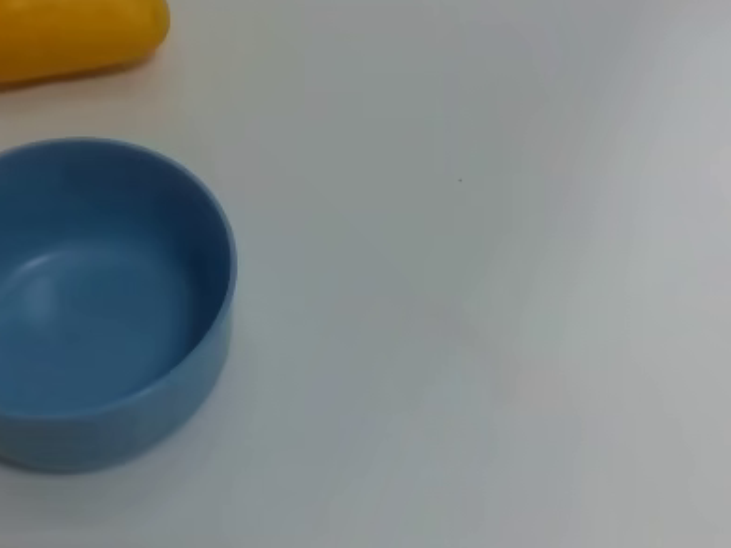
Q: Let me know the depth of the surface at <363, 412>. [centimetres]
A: 40.9 cm
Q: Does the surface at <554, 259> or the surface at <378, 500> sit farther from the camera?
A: the surface at <554, 259>
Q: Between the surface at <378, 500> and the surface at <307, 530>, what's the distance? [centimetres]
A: 2.7 cm
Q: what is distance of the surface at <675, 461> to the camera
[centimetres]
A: 40.8 cm
